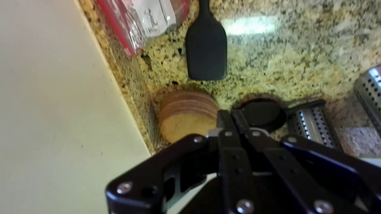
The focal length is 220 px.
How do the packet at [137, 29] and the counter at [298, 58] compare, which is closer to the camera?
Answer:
the packet
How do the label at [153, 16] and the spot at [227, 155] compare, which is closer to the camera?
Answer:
the spot at [227, 155]
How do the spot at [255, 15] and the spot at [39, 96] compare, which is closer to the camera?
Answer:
the spot at [39, 96]
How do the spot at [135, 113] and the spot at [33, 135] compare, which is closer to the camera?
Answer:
the spot at [33, 135]
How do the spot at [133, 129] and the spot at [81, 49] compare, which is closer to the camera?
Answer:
the spot at [81, 49]
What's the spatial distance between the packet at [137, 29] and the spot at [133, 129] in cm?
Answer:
27.9 centimeters
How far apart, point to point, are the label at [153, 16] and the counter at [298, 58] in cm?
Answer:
35.2 centimeters
